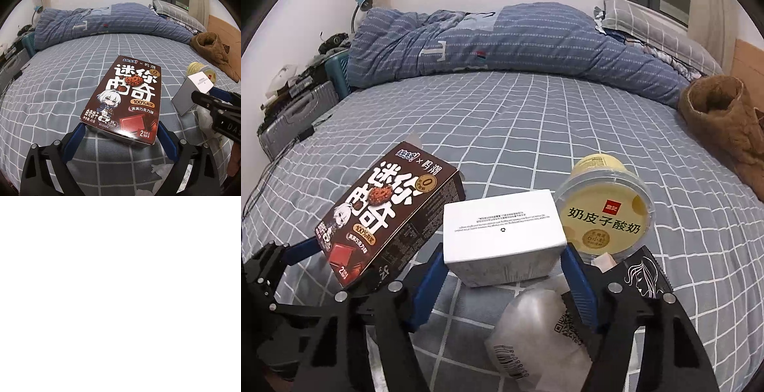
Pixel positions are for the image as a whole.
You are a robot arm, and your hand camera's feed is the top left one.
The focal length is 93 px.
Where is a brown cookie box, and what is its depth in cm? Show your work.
Location: (128, 96)
Opposite edges: (94, 90), (160, 109)
Span in pixels = sqrt((160 - 94)^2 + (109 - 90)^2) = 69 px
Actual span ≈ 8.9 cm
Distance = focal length * actual span / span in pixels = 93 * 8.9 / 69 = 12.0 cm
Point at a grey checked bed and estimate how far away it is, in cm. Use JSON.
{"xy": [60, 84], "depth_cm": 20.0}
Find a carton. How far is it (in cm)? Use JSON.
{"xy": [184, 94], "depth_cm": 12.9}
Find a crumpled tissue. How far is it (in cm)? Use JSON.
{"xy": [159, 170], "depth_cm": 9.1}
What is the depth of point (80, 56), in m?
0.312
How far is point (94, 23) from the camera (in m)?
0.496
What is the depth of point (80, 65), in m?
0.262
